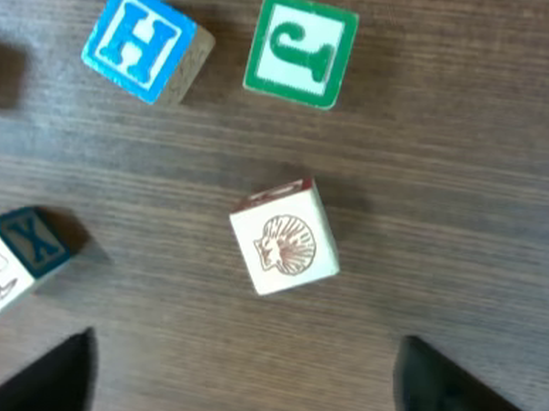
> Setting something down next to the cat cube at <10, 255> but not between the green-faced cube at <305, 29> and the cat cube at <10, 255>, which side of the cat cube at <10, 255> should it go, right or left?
left
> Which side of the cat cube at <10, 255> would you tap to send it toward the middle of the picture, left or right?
left
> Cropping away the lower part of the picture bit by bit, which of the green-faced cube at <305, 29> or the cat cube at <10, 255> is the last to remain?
the green-faced cube
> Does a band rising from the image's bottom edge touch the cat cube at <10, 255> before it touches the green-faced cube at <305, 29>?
yes
